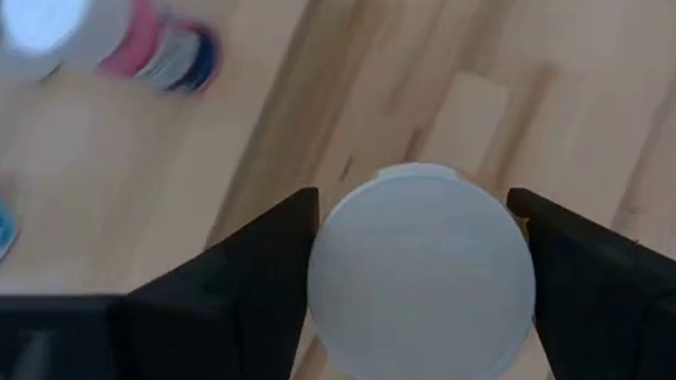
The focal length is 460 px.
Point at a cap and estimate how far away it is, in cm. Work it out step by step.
Location: (422, 292)
Edges: (309, 273), (533, 273)
Span in pixels = 533 - 309 = 224 px
Actual span ≈ 4.2 cm
Depth = focal length · actual span / span in pixels = 460 · 4.2 / 224 = 8.6 cm
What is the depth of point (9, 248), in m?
0.239
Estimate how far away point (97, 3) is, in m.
0.158
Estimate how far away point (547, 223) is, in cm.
8.6
